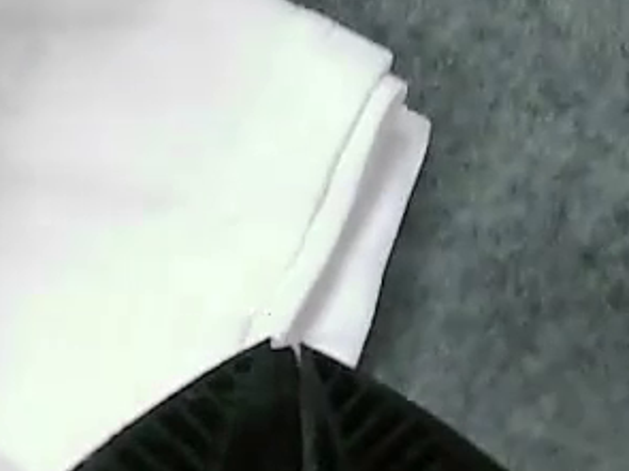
**How far off is the surface at column 165, row 352 from the surface at column 568, row 337? In mm, please.**
88

**I'd like to know the distance between the surface at column 431, row 435 and the surface at column 120, row 280. In mm, please.**
90

**How far is the surface at column 431, row 435 from where the picture was taken? In mm, please.**
111

